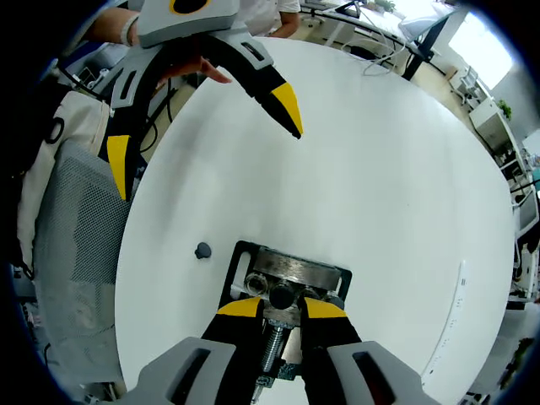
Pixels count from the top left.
What depth does the camera see the dark stopper at (280, 295) at? No need to be exact.
=> approximately 118mm
Measure how far the spot at (346, 238) and the dark stopper at (280, 295) are from each other. No need to be exact.
=> approximately 119mm
Quick one: the spot at (346, 238) or the spot at (224, 114), which is farther out from the camera?
=> the spot at (224, 114)
Are the camera and the spot at (207, 294) more than 300mm apart?
=> no
I want to know how far the spot at (305, 116) is from the camera. No need to be exact.
=> approximately 238mm
the depth at the spot at (381, 251)? No need to be exact.
=> approximately 198mm
the depth at the spot at (324, 259)? No need to be exact.
=> approximately 196mm
